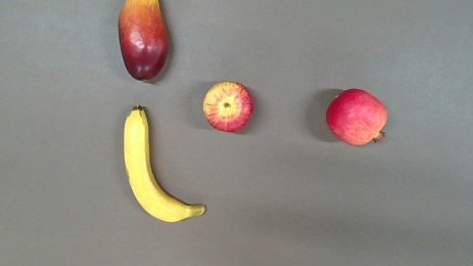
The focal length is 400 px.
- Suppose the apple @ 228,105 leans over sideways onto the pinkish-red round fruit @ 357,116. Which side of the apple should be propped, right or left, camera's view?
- right
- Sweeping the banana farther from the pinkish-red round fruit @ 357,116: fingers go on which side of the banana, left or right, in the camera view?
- right
